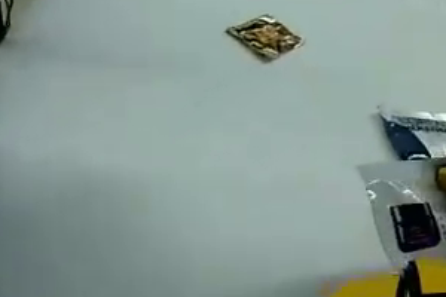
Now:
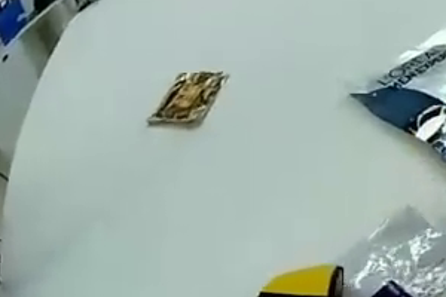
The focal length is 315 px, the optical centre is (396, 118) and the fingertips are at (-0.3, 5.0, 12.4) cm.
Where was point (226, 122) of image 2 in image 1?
[287, 75]
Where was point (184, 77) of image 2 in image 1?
[268, 20]
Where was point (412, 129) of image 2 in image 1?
[403, 159]
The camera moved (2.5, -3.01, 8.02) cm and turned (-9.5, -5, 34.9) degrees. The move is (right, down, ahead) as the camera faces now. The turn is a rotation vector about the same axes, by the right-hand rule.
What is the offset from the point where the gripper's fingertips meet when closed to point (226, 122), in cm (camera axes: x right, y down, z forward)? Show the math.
Same point in image 1: (287, 75)
Lens distortion: too large to triangulate
Depth: about 20.2 cm
Right of the camera: about -12.2 cm
Down from the camera: about 0.3 cm
From the fingertips = (right, down, depth) - fingertips = (-12.2, 0.3, 20.2) - (-0.3, 5.0, 12.4) = (-11.9, -4.7, 7.8) cm
Between the fingers? no
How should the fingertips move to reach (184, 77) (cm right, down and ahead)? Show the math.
Same point in image 1: (268, 20)
Lens distortion: too large to triangulate
Depth: about 24.0 cm
Right of the camera: about -19.5 cm
Down from the camera: about -3.8 cm
From the fingertips = (right, down, depth) - fingertips = (-19.5, -3.8, 24.0) - (-0.3, 5.0, 12.4) = (-19.2, -8.8, 11.6) cm
Between the fingers? no
